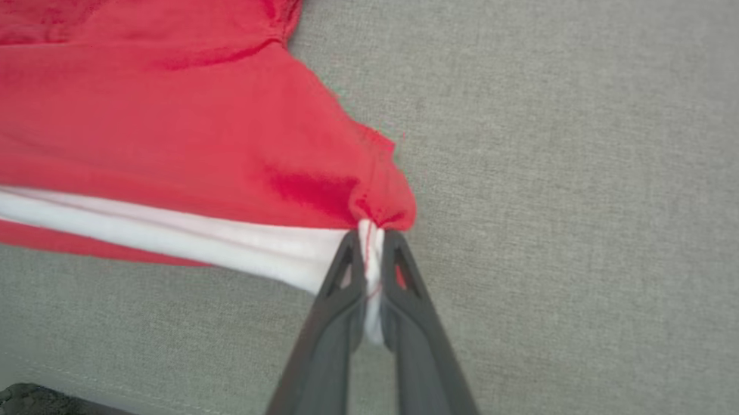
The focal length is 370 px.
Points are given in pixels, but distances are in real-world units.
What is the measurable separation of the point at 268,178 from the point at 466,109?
122mm

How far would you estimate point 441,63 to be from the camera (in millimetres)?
234

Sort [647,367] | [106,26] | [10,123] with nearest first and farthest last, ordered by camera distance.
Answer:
[647,367]
[10,123]
[106,26]

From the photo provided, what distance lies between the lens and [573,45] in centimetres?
23.5

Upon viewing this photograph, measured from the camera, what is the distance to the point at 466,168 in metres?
0.215

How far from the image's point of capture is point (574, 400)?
7.20 inches

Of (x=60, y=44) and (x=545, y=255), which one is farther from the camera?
(x=60, y=44)

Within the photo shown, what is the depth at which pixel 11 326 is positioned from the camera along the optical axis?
0.215 m

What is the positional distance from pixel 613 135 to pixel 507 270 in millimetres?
105

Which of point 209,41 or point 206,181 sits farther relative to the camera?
point 209,41

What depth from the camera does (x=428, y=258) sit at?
203 millimetres

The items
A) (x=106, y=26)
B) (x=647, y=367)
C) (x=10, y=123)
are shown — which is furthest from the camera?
(x=106, y=26)

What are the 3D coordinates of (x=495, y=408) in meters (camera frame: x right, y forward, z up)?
(0.065, 0.185, -0.103)

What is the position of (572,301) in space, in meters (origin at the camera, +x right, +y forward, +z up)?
(0.108, 0.193, -0.050)

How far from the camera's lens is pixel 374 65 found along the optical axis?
236 mm

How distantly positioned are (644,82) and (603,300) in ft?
0.456

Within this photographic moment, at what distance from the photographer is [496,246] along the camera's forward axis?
203mm

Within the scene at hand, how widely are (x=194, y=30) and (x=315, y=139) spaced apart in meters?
0.120

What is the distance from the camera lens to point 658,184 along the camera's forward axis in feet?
0.678

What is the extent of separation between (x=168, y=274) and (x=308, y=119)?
0.392 ft

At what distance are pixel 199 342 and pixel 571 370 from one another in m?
0.200

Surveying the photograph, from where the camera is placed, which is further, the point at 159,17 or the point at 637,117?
the point at 159,17

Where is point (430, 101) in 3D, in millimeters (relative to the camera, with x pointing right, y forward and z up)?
(37, 227, 64)
